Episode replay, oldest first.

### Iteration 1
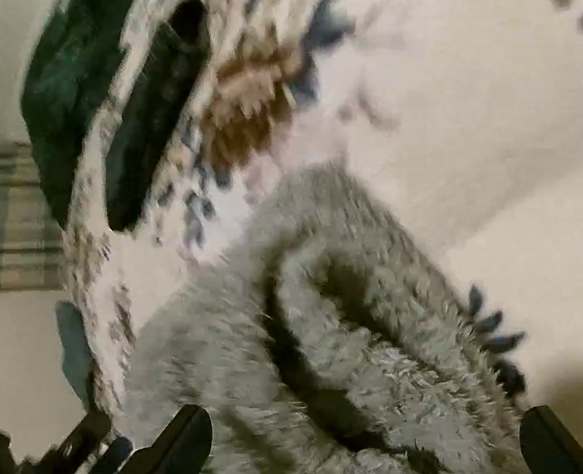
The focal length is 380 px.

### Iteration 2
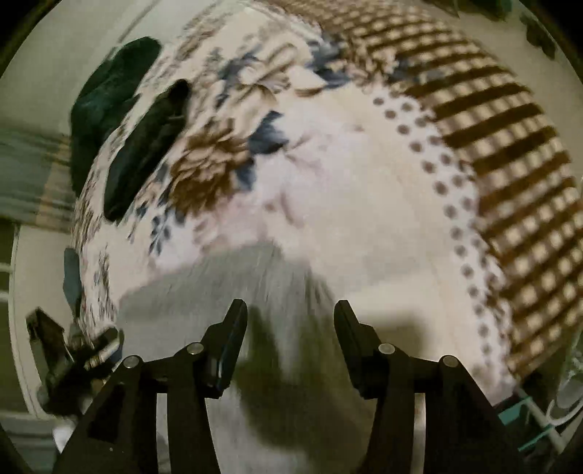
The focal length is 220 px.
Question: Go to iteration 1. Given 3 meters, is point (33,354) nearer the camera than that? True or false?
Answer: true

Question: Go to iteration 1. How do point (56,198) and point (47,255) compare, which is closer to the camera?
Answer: point (56,198)

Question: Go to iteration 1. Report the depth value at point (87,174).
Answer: 1.11 meters

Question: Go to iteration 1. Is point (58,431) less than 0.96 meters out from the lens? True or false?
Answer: false

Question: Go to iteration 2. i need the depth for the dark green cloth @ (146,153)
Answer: 0.30 meters

